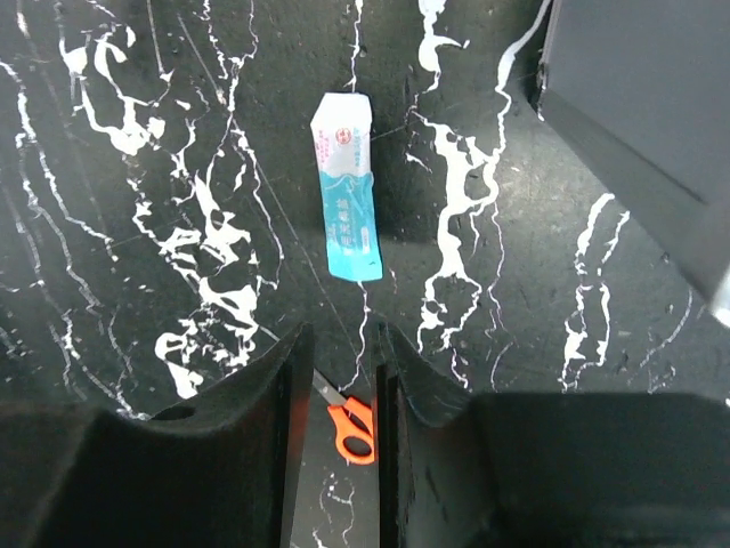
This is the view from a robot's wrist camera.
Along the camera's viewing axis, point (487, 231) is 17.7 cm out.
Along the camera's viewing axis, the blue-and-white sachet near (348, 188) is 16.7 cm out.
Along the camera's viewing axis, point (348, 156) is 16.0 cm out.
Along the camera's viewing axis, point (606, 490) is 3.0 cm out.
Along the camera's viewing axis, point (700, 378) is 20.2 cm out.
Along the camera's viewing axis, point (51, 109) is 17.2 cm out.
